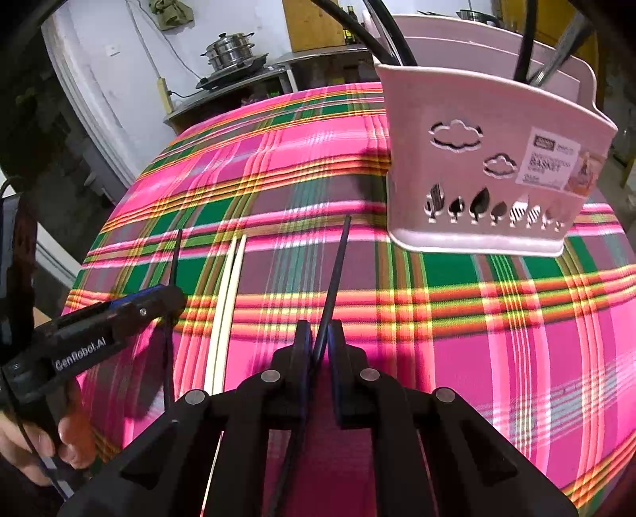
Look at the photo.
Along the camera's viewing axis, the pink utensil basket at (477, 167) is 0.093m out.
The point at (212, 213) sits 0.226m from the camera.
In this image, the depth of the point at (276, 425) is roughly 0.066m.
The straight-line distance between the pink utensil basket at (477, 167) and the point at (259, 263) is 0.150m.
